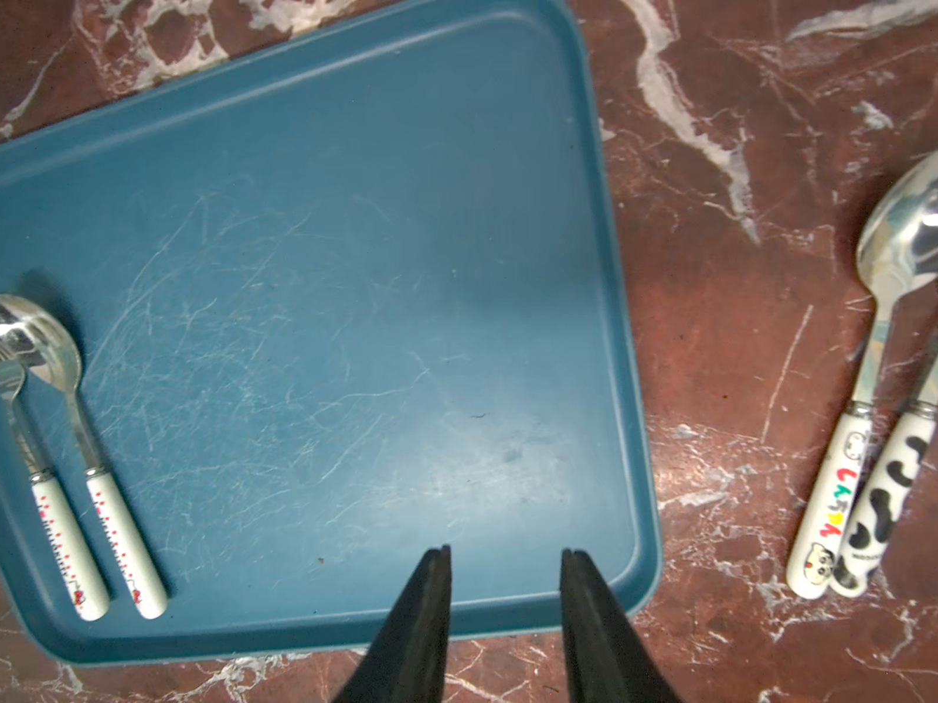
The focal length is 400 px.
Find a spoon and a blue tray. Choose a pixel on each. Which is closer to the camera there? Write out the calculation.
Spoon: at (917, 228), depth ≈ 14.7 cm
Blue tray: at (319, 235), depth ≈ 18.5 cm
Compare the depths: 14.7 < 18.5
Answer: spoon
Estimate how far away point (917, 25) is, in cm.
15.0
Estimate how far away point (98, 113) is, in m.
0.181
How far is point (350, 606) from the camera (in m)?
0.218
